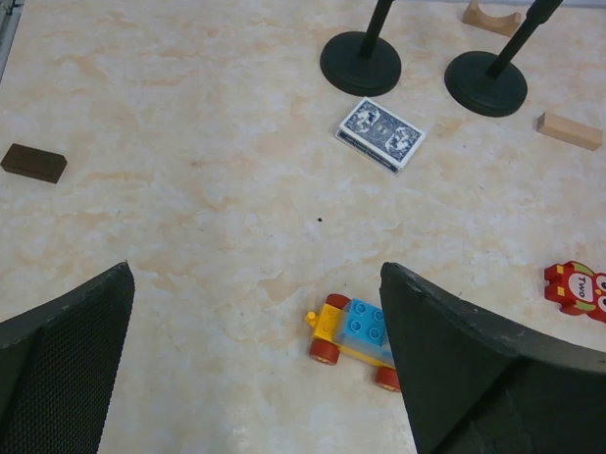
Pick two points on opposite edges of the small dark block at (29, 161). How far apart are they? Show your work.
Actual size: about 6.3 cm
Edges: (5, 155), (63, 170)
Size in the image = sqrt((63 - 5)^2 + (170 - 155)^2) = 60 px
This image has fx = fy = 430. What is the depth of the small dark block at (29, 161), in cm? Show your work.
Depth = focal length * actual size / size in the image = 430 * 6.3 / 60 = 45.1 cm
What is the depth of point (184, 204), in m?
0.459
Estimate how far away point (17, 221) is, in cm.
43.4
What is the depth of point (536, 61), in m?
0.614
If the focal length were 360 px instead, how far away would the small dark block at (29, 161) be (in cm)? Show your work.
Depth = focal length * actual size / size in the image = 360 * 6.3 / 60 = 37.8 cm
